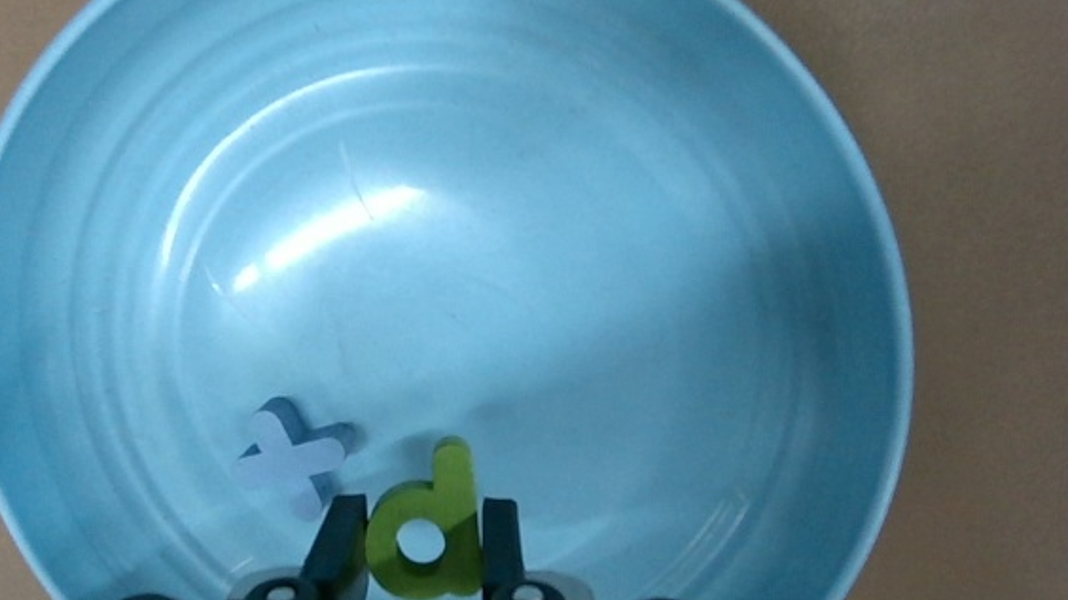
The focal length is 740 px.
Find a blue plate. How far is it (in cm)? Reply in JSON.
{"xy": [421, 159], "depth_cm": 16.2}
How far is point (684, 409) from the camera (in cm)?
16.7
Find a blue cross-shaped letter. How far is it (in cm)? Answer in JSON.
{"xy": [292, 460], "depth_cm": 17.3}
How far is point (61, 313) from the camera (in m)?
0.171
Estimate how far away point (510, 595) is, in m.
0.118
